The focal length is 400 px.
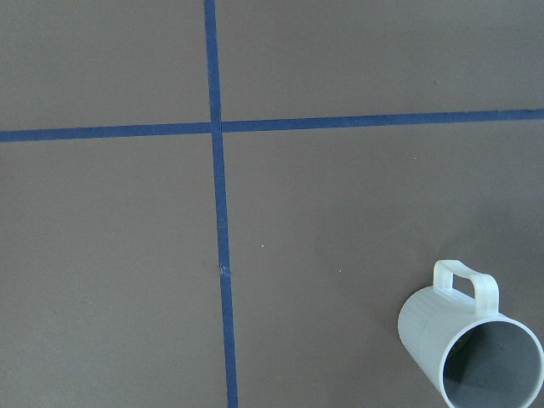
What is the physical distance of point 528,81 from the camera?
0.369 m

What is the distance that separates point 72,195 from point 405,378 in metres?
0.363

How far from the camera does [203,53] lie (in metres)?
0.355

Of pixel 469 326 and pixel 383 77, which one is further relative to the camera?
pixel 383 77

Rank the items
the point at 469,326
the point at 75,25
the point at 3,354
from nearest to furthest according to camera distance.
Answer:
the point at 469,326 → the point at 75,25 → the point at 3,354

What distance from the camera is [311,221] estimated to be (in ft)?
1.222

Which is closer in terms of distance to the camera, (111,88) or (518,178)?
(111,88)

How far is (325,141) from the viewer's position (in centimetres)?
36.6

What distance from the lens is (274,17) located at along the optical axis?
1.164 ft

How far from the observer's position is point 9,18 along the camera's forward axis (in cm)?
34.5

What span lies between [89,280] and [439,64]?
38.1 cm

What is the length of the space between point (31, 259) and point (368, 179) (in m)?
0.322

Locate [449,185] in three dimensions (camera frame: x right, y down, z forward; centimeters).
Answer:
(16.8, -2.0, 37.5)

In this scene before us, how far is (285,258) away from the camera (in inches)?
14.75

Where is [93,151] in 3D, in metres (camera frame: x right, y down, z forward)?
(-0.162, -0.049, 0.358)

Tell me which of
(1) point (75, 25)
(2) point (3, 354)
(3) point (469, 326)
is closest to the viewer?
(3) point (469, 326)

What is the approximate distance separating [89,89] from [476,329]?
416 millimetres

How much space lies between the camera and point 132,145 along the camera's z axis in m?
0.359

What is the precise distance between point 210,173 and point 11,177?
0.179m

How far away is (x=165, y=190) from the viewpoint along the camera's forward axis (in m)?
0.364

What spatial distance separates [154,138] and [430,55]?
26.4 centimetres

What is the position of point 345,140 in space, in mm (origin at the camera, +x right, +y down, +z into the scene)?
(68, -61, 367)
